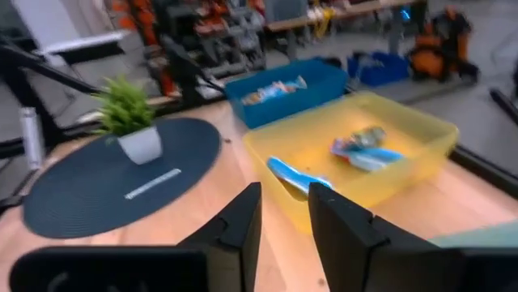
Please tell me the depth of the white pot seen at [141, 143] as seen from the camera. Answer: 48.3cm
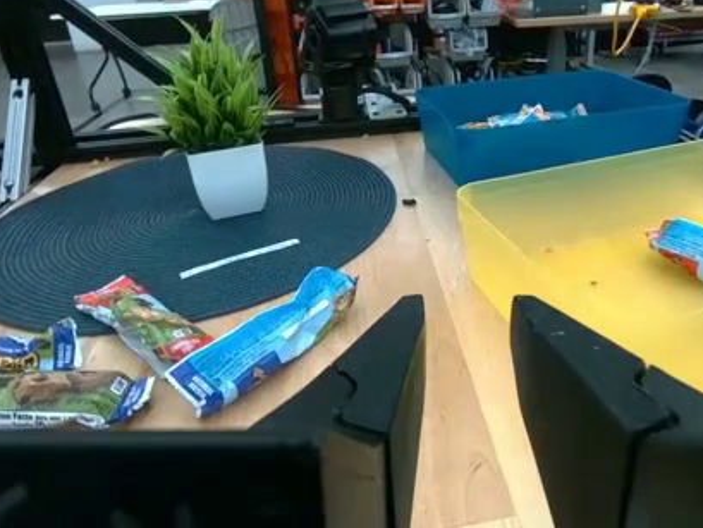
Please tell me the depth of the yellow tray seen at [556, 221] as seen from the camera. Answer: 42.9cm
